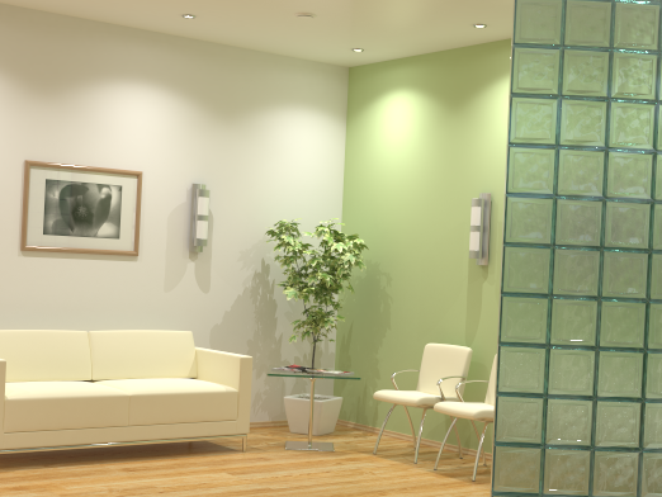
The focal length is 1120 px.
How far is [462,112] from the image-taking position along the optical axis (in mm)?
9330

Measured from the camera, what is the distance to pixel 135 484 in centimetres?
729

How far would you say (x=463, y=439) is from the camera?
30.0 feet

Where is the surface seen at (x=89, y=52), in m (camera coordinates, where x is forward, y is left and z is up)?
(9.05, 1.93, 1.56)

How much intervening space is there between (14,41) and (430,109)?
3440 mm

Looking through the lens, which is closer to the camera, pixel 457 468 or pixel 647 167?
pixel 647 167

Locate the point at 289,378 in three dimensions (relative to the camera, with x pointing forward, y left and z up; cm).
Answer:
(1027, 37, -119)

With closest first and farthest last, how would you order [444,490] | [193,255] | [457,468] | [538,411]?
[538,411] < [444,490] < [457,468] < [193,255]

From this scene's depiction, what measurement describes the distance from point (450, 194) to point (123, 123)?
2759 mm

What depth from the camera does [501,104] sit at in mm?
8965

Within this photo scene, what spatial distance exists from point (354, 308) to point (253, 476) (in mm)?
2890

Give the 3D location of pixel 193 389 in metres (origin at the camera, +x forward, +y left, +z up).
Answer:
(8.48, 1.03, -1.07)

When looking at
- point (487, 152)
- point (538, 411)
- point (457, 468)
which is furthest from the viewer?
point (487, 152)

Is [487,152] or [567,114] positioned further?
[487,152]

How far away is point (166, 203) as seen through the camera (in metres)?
9.49

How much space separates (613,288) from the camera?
447 cm

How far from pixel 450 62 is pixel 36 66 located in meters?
3.37

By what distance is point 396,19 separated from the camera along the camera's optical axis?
8.47 m

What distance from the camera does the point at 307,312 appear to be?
10372mm

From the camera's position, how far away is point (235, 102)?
388 inches

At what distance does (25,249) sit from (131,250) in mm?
903

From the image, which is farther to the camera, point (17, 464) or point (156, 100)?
point (156, 100)

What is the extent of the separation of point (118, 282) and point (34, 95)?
1.63m
